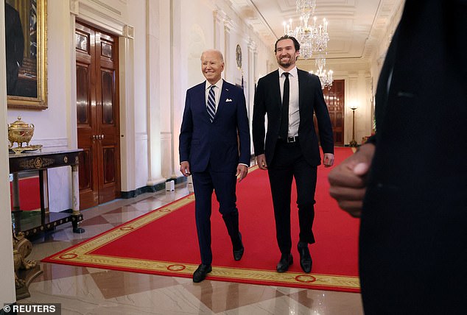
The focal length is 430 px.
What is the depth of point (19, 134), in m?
4.062
